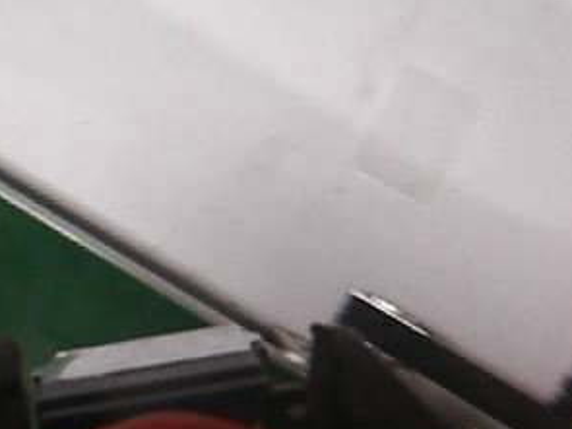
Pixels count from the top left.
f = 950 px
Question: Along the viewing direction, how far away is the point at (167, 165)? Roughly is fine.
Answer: 31 cm

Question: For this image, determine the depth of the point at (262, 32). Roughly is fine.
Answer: 32 cm

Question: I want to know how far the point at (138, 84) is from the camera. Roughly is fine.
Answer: 31 cm

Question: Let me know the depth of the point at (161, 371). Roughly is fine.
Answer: 10 cm

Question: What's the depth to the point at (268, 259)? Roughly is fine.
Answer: 32 cm

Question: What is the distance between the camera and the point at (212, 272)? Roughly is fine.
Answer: 31 cm

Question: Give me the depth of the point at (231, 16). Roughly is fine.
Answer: 32 cm

